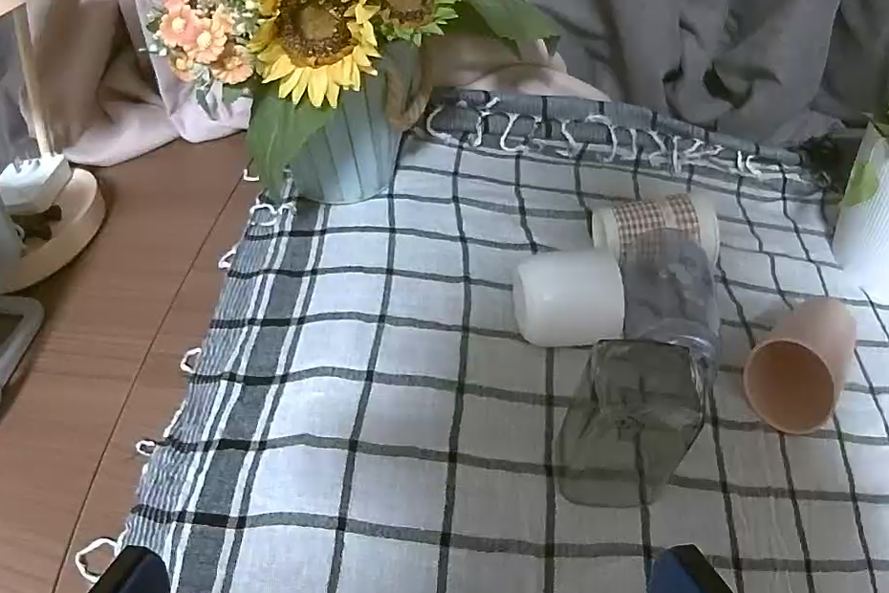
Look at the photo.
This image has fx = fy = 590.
Horizontally, relative to the white cup at (567, 297), is the pink cup at (795, 370) left or right in the picture?
A: left B: right
-> B
For grasp planning: is the width of the white cup at (567, 297) less than 0.05 metres?
A: Yes B: No
-> B
